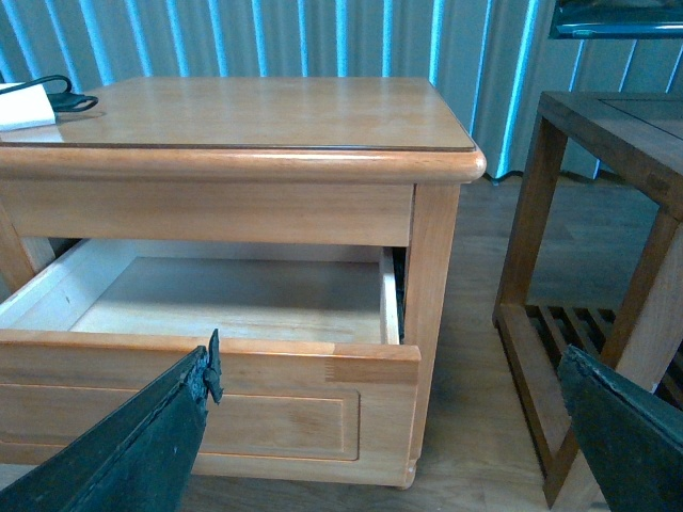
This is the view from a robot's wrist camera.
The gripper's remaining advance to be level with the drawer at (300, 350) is 13.3 cm.
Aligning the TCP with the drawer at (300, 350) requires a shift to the left.
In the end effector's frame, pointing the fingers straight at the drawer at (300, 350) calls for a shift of 3.5 cm to the left and 11.8 cm down.
